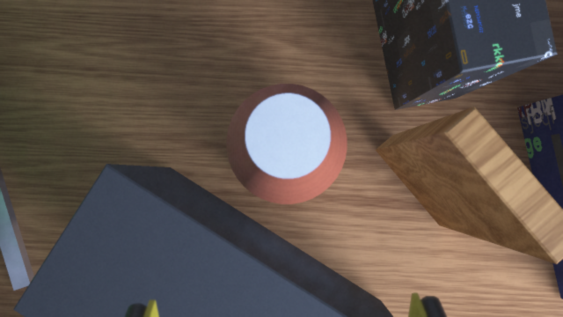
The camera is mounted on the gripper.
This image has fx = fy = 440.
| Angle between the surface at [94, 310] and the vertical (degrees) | 90 |
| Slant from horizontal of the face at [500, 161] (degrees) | 0 |
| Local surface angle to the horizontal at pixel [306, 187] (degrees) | 62 |
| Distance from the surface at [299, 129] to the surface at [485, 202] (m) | 0.085 |
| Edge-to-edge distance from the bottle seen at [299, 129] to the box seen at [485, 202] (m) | 0.031 |
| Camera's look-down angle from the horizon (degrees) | 88 |
